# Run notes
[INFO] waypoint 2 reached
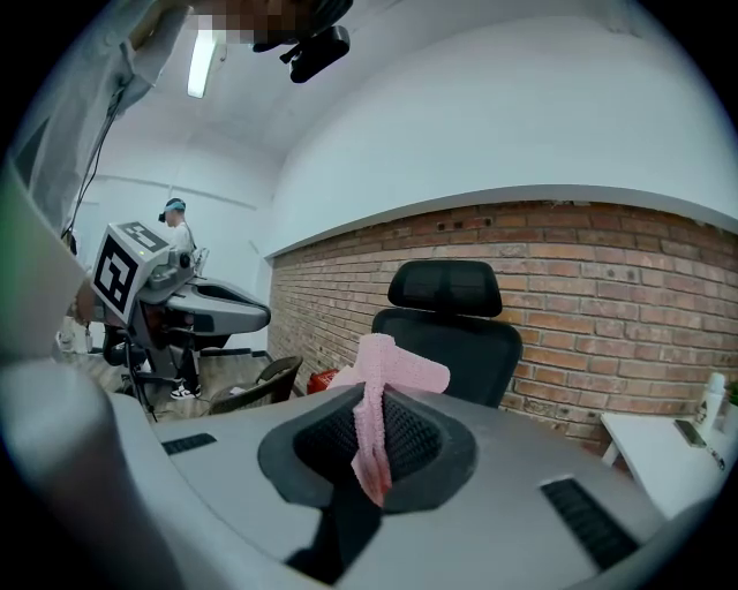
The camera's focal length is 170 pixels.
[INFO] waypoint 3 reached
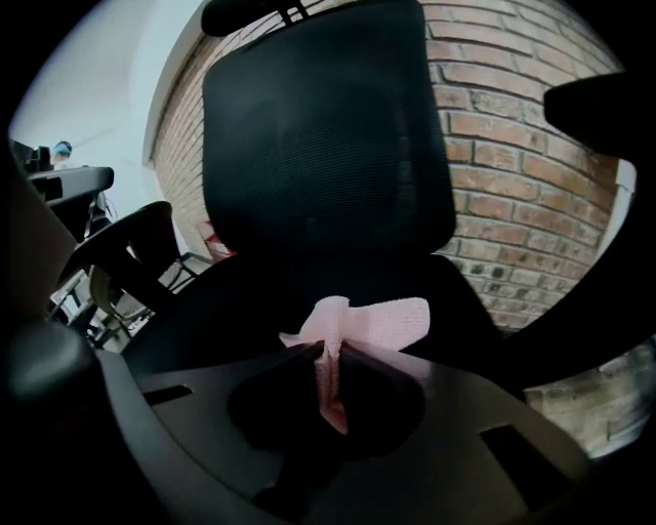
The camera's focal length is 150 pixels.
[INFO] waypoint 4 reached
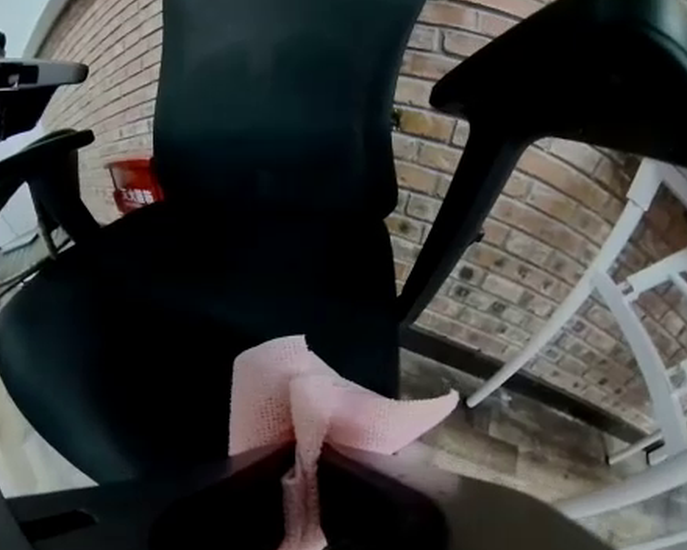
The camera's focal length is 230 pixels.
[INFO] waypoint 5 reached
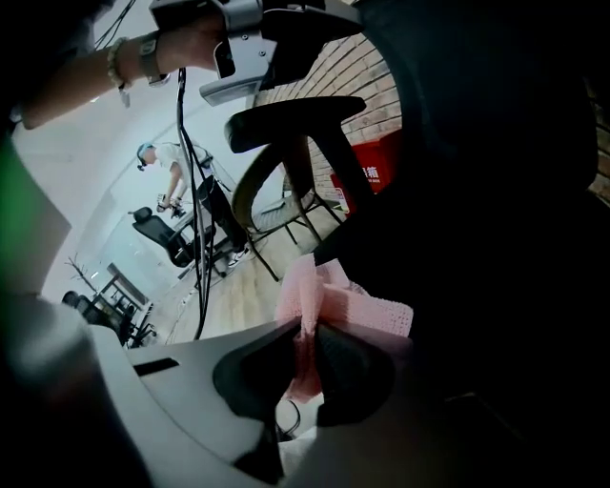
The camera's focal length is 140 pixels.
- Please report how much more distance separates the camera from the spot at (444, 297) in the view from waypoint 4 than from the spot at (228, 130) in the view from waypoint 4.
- The spot at (444, 297) in the view from waypoint 4 is farther by 10.4 in.
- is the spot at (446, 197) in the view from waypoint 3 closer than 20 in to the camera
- Yes.
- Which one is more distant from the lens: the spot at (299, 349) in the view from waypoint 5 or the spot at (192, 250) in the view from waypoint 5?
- The spot at (192, 250) in the view from waypoint 5 lies farther out.
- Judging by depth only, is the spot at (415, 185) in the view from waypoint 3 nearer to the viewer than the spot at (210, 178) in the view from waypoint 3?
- Yes.
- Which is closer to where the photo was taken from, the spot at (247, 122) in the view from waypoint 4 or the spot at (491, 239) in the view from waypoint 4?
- It's the spot at (247, 122) in the view from waypoint 4.
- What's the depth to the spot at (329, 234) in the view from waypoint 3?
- Its depth is about 9.5 in.
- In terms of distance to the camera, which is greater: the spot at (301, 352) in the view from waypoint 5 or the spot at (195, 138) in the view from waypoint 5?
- I'd go with the spot at (195, 138) in the view from waypoint 5.
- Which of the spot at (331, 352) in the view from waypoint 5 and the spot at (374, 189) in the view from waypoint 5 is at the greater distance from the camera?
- The spot at (374, 189) in the view from waypoint 5 is more distant.
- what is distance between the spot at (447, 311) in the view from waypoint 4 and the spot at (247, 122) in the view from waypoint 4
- Straight line: 24.4 in.
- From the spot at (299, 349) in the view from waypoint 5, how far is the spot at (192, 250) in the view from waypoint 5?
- They're about 66.5 in apart.
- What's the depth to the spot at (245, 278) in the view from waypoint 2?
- 89.6 in.
